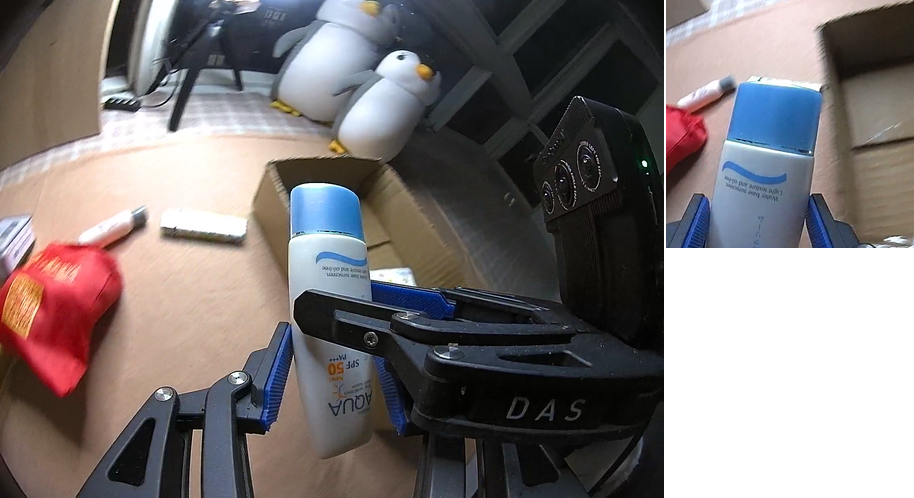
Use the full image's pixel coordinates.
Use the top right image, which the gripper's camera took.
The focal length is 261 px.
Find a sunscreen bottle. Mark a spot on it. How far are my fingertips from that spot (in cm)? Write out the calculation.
Where the fingertips would meet: pixel (758, 205), depth ≈ 12.9 cm
Sunscreen bottle: pixel (761, 199), depth ≈ 10.6 cm
Forward = object depth - fingertip depth = 10.6 - 12.9 = -2.3 cm
Right of the fingertips ≈ 0.1 cm
Down from the fingertips ≈ -0.9 cm
Total distance = √(forward² + right² + down²) = √((-2.3)² + 0.1² + (-0.9)²) = 2.5 cm
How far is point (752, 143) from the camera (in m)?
0.109
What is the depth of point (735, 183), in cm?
11.0
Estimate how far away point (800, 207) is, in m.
0.110
